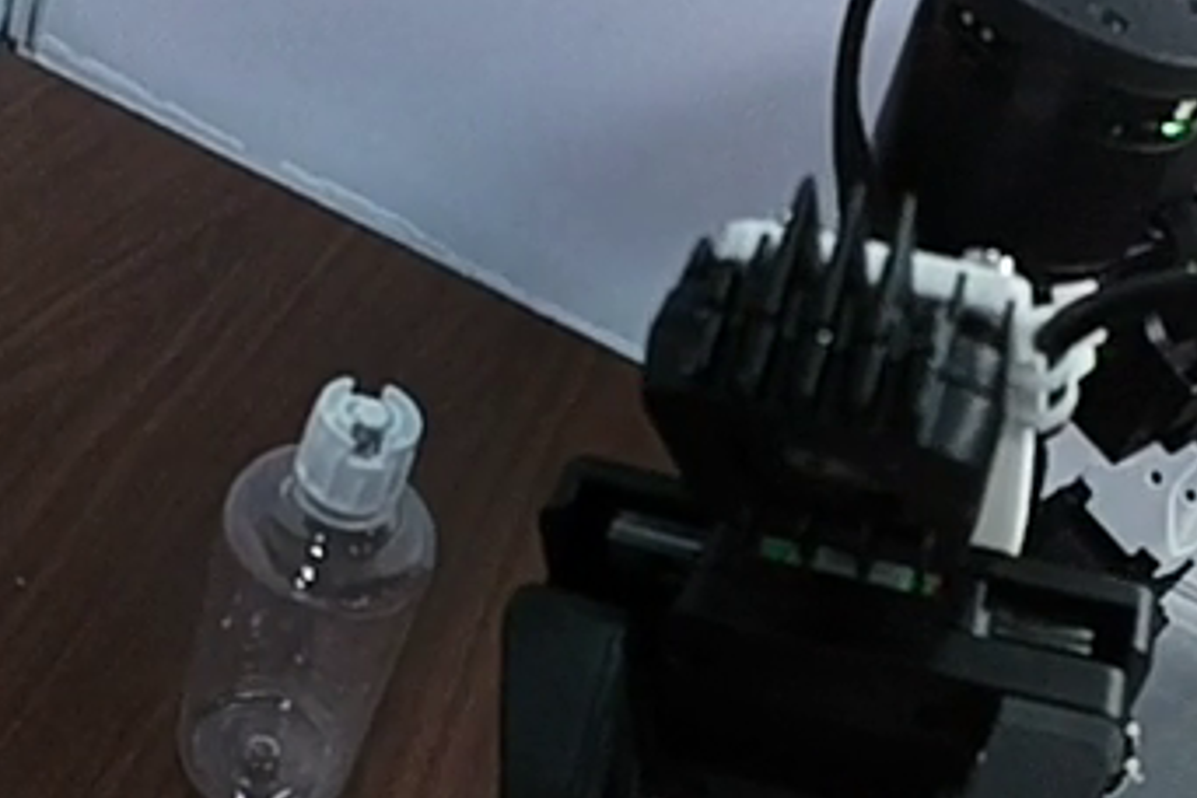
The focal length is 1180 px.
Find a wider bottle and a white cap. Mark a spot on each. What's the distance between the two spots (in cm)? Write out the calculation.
Wider bottle: at (323, 568), depth ≈ 32.8 cm
White cap: at (362, 439), depth ≈ 31.3 cm
Offset across the image ≈ 4.1 cm
Depth offset = 32.8 − 31.3 = 1.5 cm
Straight-line distance = √(offset across the image² + depth offset²) = √(4.1² + 1.5²) = 4.4 cm
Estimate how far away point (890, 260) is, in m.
0.12
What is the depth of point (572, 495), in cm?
19.1
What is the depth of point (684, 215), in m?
0.73
